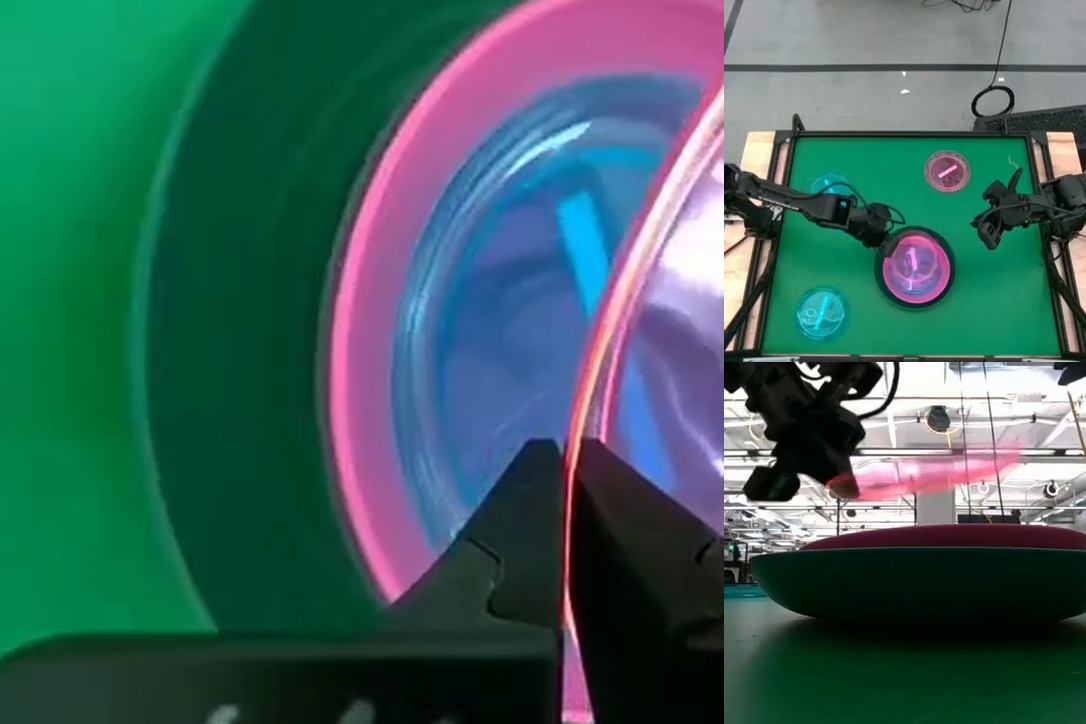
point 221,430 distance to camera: 6.9 inches
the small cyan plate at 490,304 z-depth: 7.5 inches
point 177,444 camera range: 6.9 inches
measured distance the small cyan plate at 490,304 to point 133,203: 3.4 inches
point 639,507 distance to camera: 3.0 inches
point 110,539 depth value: 7.3 inches
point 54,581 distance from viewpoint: 7.1 inches
